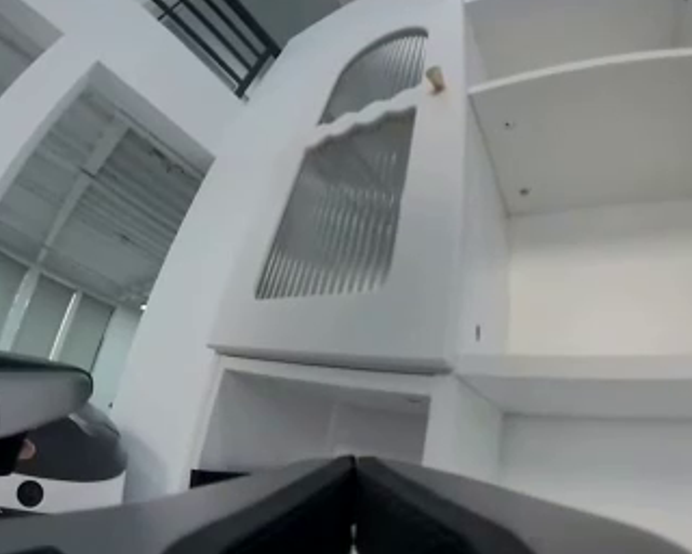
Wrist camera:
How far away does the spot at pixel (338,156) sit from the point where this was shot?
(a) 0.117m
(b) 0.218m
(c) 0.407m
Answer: c
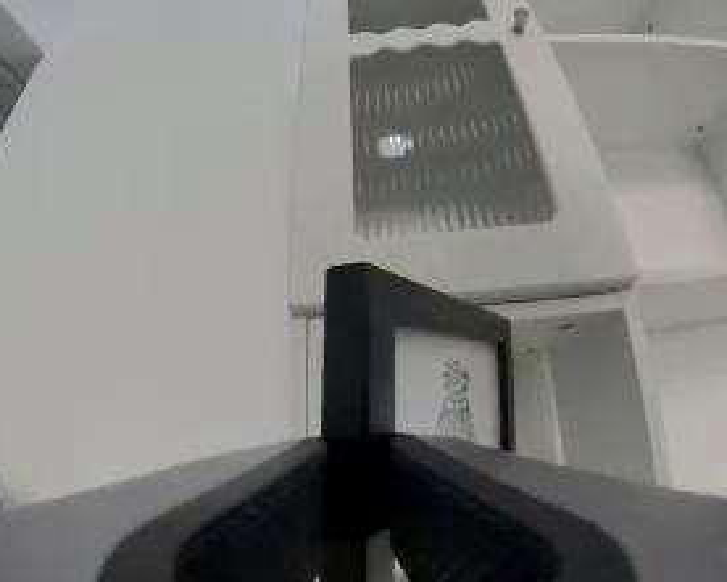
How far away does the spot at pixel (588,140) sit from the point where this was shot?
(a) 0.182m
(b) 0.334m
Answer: b
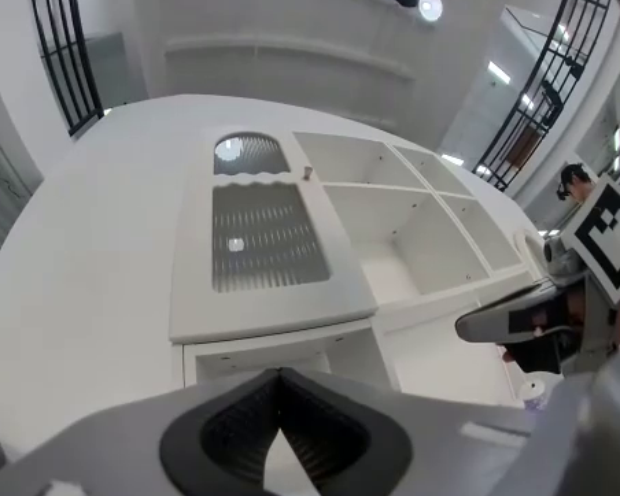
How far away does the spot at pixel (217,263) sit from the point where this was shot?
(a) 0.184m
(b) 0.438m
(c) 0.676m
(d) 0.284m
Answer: d
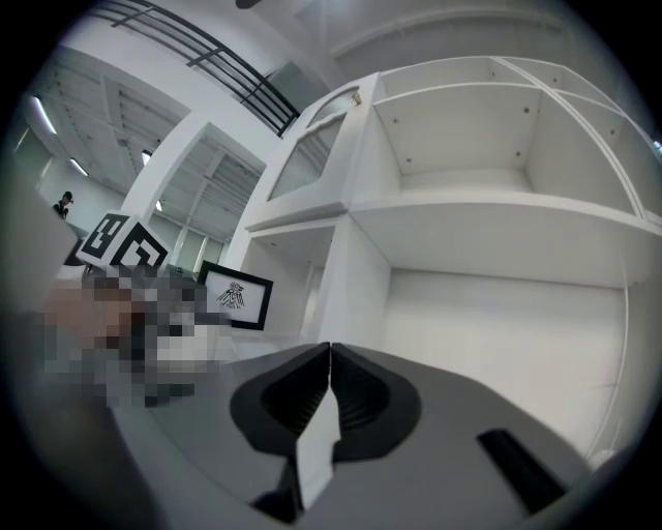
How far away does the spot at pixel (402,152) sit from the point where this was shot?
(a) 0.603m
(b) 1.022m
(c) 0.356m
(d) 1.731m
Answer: c
